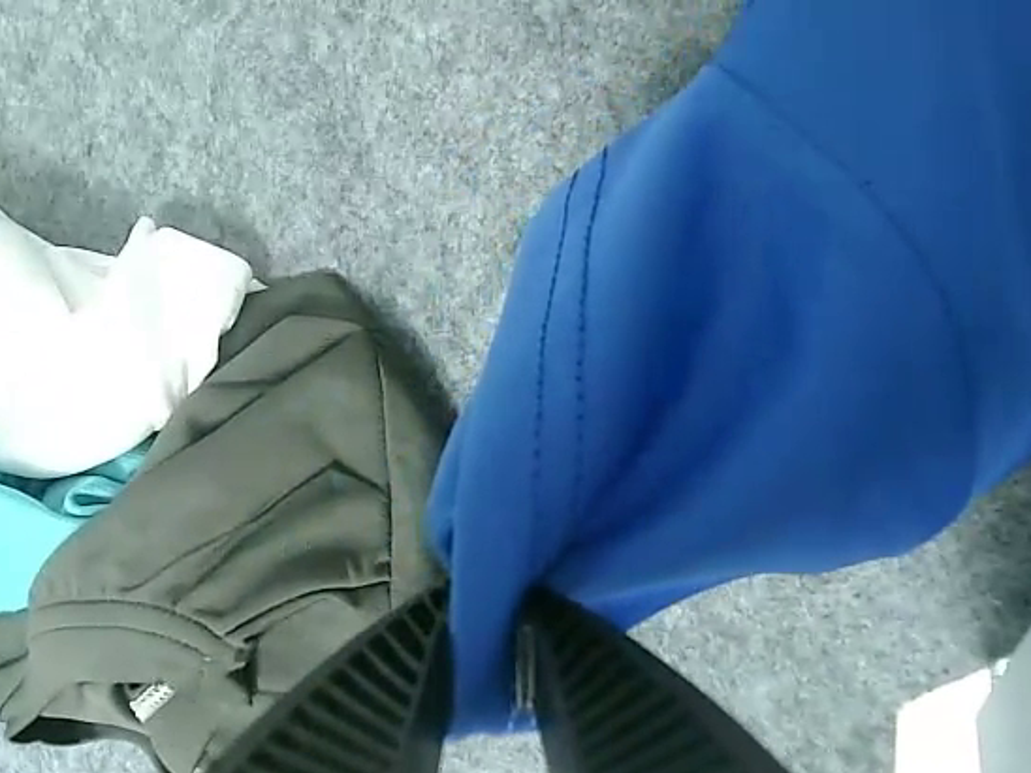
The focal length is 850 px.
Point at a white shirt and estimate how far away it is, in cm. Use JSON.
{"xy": [63, 360], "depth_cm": 24.1}
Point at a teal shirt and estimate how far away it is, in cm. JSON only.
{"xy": [8, 546], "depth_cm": 24.6}
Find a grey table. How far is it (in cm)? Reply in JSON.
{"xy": [326, 113], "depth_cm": 23.9}
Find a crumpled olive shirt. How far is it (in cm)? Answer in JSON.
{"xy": [234, 546], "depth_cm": 22.8}
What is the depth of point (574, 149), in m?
0.213
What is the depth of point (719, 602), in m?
0.221
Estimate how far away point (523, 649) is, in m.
0.125
